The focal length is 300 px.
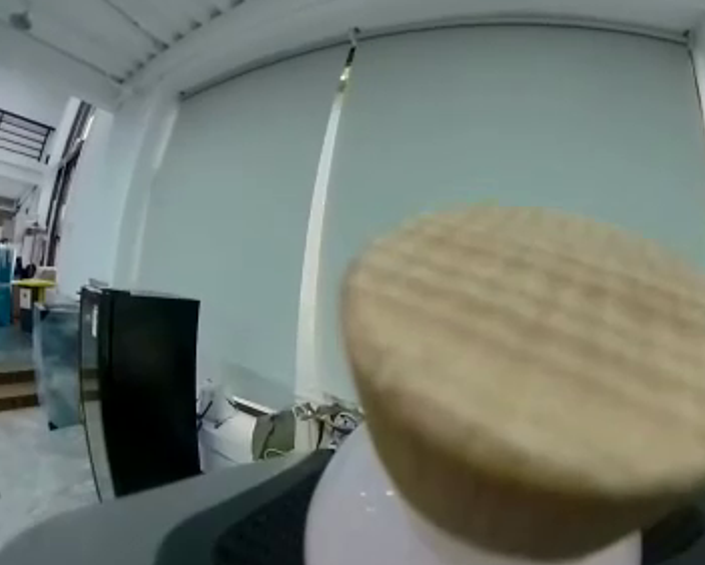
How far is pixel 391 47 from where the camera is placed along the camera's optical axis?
1.404 meters

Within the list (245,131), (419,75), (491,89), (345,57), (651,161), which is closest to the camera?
(651,161)

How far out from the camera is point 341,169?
1.452 metres

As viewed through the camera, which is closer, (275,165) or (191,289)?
(275,165)

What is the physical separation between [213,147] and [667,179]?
254.2 centimetres

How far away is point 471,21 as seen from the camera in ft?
3.810

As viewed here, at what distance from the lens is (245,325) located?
170.3 cm

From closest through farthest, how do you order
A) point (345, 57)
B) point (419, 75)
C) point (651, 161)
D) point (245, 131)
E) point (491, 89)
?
point (651, 161) → point (491, 89) → point (419, 75) → point (345, 57) → point (245, 131)

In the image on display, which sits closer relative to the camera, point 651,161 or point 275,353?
point 651,161

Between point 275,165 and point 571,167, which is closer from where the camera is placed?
point 571,167

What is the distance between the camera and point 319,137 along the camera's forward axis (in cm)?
156.2

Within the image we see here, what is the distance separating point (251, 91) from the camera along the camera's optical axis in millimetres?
1932

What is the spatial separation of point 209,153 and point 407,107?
1.433m

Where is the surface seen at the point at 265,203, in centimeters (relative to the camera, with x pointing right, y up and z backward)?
(-48.0, 42.2, -170.0)

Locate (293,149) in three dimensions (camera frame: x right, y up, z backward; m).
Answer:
(-0.342, 0.708, -1.643)

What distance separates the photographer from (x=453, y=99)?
1187 millimetres

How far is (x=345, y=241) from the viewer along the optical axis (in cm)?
139.7

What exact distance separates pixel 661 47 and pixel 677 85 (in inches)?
9.31

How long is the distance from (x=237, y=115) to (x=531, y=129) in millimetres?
1823

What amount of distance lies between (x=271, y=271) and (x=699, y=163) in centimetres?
201.4

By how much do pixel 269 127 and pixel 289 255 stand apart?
0.817 m

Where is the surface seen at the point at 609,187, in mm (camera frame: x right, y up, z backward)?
(910, 383, -813)

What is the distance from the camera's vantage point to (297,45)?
1718 millimetres
